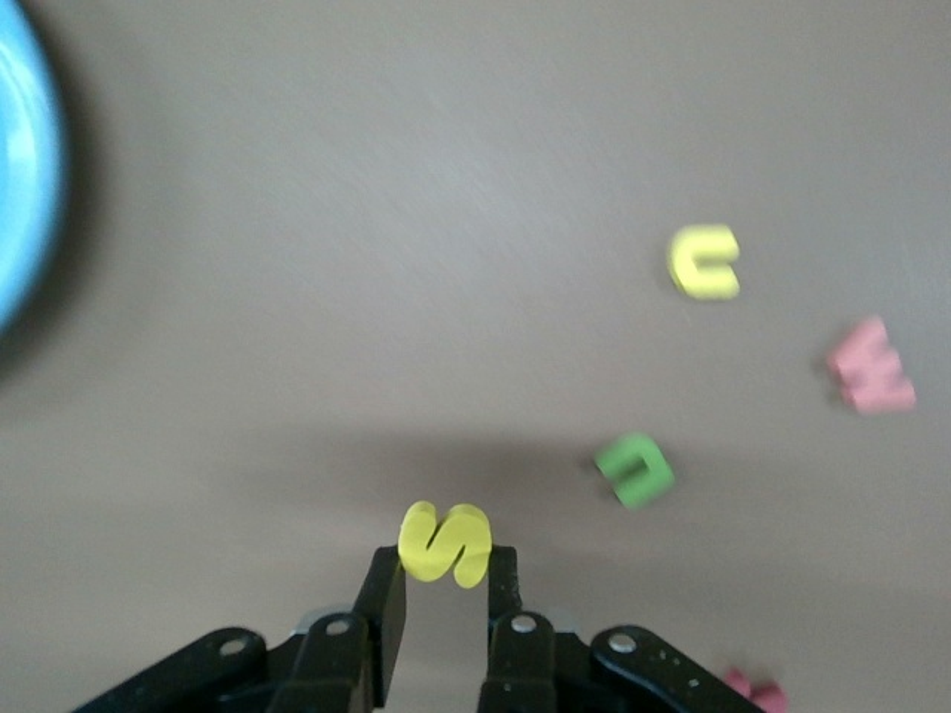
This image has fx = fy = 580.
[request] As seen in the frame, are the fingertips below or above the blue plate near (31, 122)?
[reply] below
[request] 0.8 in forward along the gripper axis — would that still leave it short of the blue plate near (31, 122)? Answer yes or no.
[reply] yes
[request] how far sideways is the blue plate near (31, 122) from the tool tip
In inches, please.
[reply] left 5.8 in
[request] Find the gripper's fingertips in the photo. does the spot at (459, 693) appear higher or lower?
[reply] lower
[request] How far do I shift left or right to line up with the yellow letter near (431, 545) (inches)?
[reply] left 0.1 in
